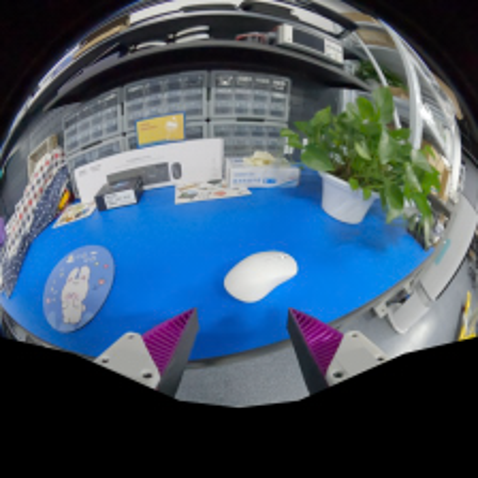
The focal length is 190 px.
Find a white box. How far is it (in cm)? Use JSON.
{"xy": [237, 173], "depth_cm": 50.3}
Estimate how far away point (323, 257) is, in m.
0.319
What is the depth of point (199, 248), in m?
0.330
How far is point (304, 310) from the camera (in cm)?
23.5
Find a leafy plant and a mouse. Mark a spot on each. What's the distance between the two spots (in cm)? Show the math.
Leafy plant: pixel (357, 146), depth ≈ 24.9 cm
Mouse: pixel (257, 276), depth ≈ 24.6 cm
Offset in the image plane ≈ 28.1 cm
Depth offset = 24.9 − 24.6 = 0.3 cm
Straight-line distance = √(offset in the image plane² + depth offset²) = √(28.1² + 0.3²) = 28.1 cm
